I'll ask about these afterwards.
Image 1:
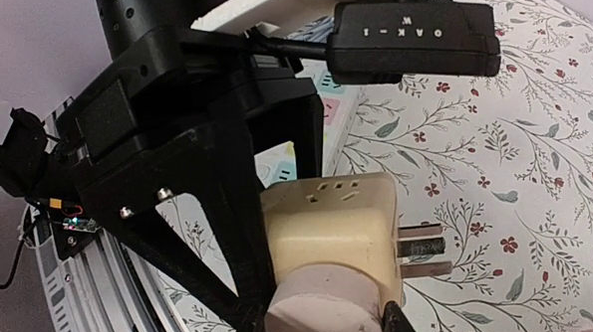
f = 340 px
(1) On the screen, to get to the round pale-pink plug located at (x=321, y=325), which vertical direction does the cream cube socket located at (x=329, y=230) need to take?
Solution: down
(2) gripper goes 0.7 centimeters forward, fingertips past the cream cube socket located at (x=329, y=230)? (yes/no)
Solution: no
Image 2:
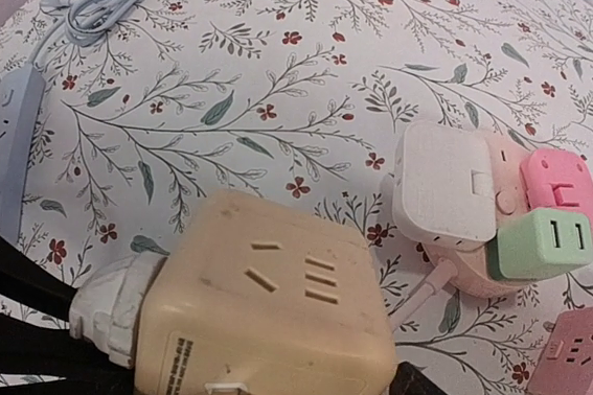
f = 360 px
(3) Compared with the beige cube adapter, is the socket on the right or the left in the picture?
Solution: left
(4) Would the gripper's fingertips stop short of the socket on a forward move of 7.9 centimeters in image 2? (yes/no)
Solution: yes
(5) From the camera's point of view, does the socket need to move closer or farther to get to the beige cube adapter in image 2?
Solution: closer
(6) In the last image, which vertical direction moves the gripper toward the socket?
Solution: up
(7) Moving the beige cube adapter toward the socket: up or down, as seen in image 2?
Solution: up
